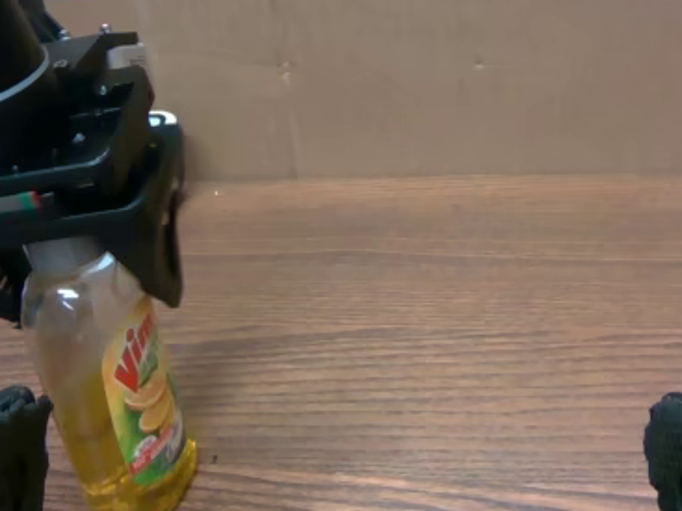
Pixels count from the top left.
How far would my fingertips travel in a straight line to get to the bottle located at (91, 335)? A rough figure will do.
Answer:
About 7 in straight-line.
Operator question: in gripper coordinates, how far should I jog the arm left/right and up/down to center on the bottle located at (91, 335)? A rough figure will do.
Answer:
Shift 4 in to the left and 3 in down.
